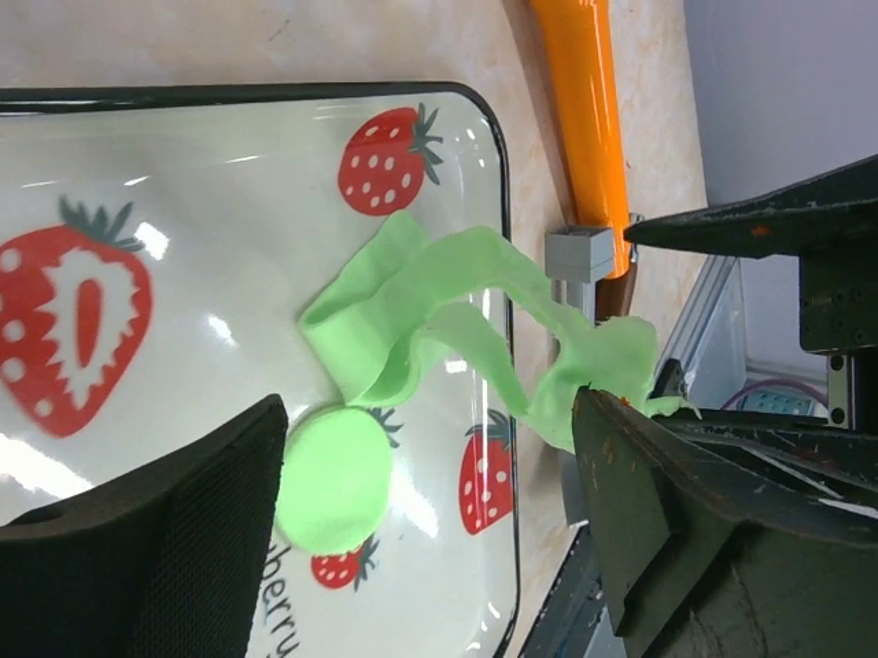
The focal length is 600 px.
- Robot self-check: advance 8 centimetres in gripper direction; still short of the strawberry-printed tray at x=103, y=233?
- no
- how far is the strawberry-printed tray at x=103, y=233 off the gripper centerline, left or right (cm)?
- 9.8 centimetres left to line up with the strawberry-printed tray at x=103, y=233.
